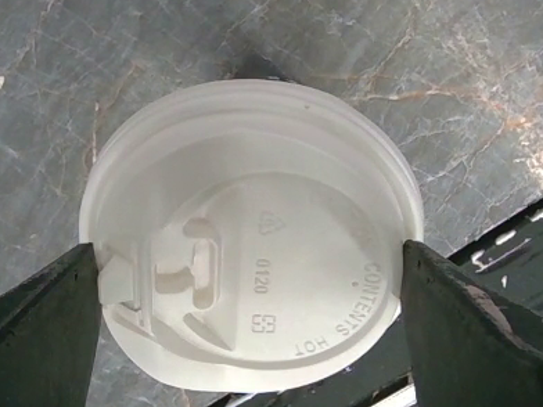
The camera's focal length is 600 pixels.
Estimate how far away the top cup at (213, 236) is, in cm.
15.1
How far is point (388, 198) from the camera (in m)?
0.144
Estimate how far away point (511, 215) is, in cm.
30.2
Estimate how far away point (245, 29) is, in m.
0.280
